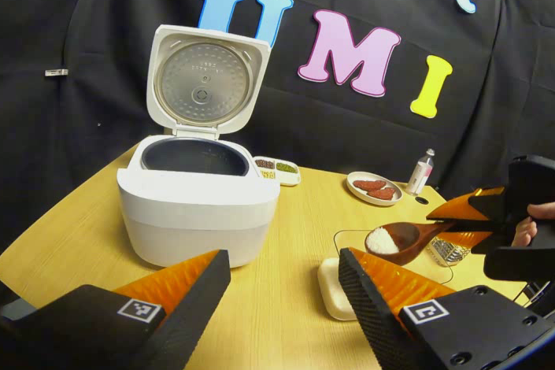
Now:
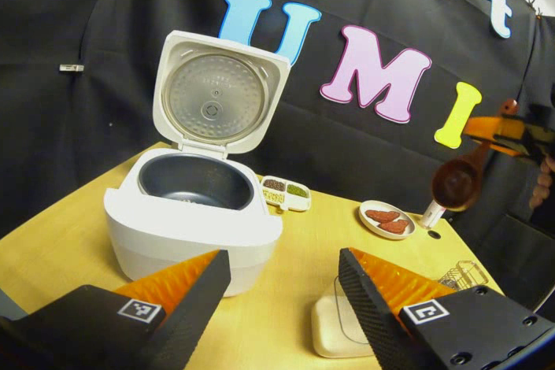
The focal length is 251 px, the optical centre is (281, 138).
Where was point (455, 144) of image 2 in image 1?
[431, 114]
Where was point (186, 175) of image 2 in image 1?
[183, 158]
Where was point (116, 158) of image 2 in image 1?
[107, 157]
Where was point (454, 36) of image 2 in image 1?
[421, 14]
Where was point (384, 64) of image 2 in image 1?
[356, 43]
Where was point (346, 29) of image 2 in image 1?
[318, 14]
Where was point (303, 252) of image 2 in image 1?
[299, 222]
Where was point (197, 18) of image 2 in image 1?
[175, 14]
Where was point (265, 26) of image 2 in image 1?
[241, 16]
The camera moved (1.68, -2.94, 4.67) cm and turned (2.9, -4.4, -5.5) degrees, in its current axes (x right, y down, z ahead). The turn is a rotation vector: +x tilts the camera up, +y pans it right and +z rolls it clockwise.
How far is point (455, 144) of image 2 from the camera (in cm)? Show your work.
In image 1: (431, 114)
Lens distortion: too large to triangulate
Depth by eye ~ 83.1 cm
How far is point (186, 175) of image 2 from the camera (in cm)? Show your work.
In image 1: (183, 158)
Lens distortion: too large to triangulate
Depth by eye ~ 48.2 cm
